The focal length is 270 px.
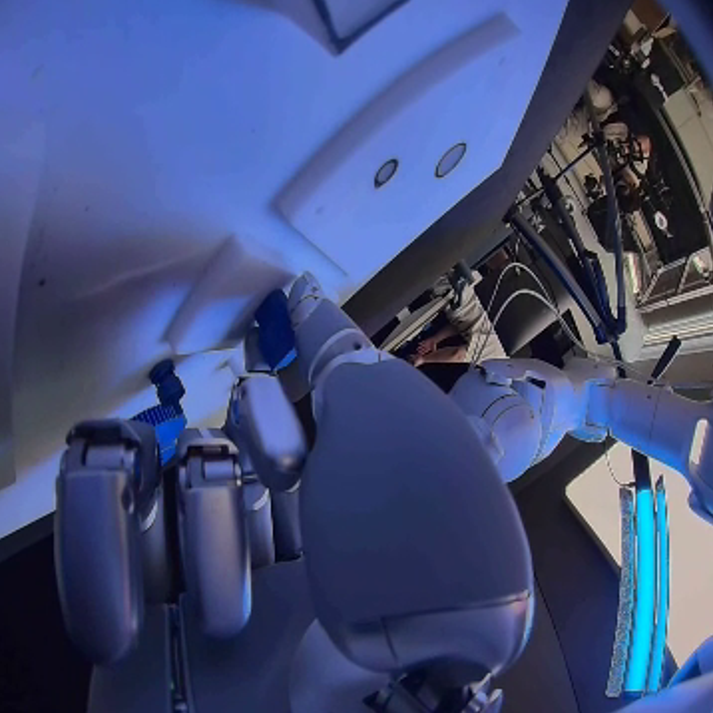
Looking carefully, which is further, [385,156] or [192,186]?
[385,156]

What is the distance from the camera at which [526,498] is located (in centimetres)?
212.5

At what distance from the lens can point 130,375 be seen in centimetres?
9.7

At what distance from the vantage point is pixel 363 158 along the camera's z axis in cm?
9.3

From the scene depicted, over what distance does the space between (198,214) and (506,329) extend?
55.52 inches

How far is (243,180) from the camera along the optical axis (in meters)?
0.075

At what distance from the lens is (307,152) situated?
84 millimetres

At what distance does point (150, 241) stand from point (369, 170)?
0.082m

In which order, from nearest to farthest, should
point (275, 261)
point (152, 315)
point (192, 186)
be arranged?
point (192, 186) < point (152, 315) < point (275, 261)

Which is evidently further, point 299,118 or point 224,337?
point 224,337

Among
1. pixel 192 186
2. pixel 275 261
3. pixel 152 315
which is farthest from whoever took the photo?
pixel 275 261

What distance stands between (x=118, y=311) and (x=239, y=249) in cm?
4.8

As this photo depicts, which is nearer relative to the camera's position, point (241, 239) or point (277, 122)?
point (277, 122)

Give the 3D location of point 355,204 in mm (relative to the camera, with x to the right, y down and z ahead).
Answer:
(1, -55, 116)

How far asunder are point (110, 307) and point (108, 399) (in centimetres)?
5.5

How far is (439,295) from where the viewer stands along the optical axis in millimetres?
1574

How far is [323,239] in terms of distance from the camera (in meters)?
0.122

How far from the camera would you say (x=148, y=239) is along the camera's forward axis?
0.205ft

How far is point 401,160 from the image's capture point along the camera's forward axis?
10.9 cm

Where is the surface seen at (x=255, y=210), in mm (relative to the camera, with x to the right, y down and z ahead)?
(-35, -44, 89)

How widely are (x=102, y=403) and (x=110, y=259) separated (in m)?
0.074

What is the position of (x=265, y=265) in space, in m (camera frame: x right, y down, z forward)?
(-0.038, -0.032, 0.109)

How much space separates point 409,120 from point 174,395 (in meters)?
0.141
